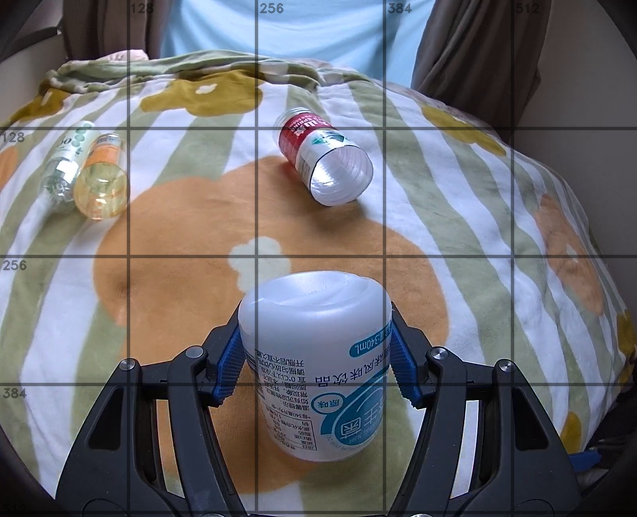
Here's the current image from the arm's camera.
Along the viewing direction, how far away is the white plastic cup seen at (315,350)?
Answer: The white plastic cup seen at (315,350) sits about 77 mm away.
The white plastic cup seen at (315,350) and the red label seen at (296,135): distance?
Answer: It's about 215 mm.
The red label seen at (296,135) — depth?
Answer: I'd say 233 mm.
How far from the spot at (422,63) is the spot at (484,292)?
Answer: Roughly 952 mm in a straight line.
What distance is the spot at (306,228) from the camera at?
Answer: I'd say 226 mm.
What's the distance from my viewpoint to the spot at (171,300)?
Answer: Estimated at 152 mm.
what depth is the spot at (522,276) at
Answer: That's 244 mm.
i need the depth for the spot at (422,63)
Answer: 715 mm, roughly.
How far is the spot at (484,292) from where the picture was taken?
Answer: Approximately 216 mm.
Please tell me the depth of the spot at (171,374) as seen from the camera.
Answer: 62 mm.
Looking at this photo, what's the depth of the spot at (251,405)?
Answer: Somewhere near 121 mm.
